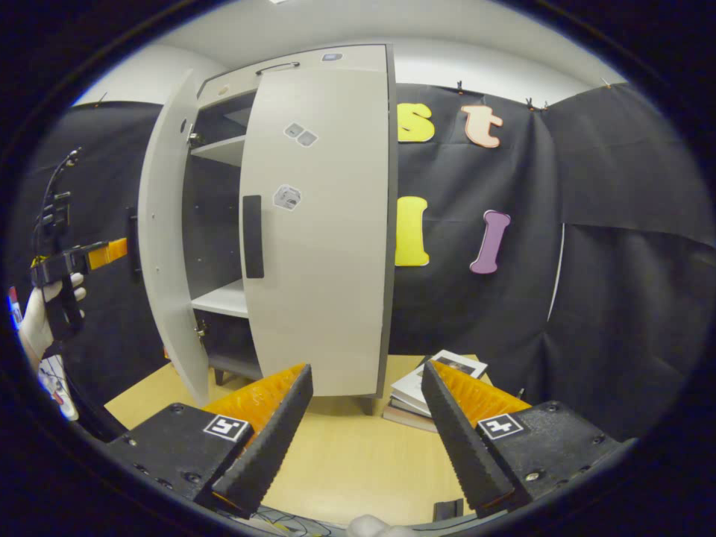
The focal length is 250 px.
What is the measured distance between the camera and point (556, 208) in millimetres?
738

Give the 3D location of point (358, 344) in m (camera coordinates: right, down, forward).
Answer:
(0.000, 0.169, 0.445)

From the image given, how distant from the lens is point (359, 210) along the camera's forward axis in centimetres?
38.1

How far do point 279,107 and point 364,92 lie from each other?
0.502ft

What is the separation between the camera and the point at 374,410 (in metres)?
0.570

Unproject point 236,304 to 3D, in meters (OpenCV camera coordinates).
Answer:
(-0.310, 0.103, 0.549)

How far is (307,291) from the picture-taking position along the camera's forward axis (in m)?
0.401

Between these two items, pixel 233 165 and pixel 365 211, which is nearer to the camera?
pixel 365 211

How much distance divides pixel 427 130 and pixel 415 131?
0.052 m

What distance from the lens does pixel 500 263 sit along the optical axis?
876 millimetres

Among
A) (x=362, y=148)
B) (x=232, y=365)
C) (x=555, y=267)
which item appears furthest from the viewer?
(x=555, y=267)

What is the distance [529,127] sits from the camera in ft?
2.225

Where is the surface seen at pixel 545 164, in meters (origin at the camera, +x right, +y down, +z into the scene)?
(0.816, -0.526, 0.704)

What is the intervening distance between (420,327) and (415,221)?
20.60 inches

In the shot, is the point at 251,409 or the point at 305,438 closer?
the point at 251,409

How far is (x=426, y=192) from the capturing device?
34.72 inches

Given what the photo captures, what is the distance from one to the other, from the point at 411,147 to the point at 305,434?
1.184 metres

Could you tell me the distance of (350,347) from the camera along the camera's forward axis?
0.444 metres

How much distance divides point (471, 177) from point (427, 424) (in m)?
0.978

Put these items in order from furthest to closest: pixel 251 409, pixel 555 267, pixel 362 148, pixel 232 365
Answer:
1. pixel 555 267
2. pixel 232 365
3. pixel 362 148
4. pixel 251 409

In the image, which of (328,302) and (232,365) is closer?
(328,302)

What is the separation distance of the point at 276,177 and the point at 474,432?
40.3 centimetres

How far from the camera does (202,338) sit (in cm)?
54.6
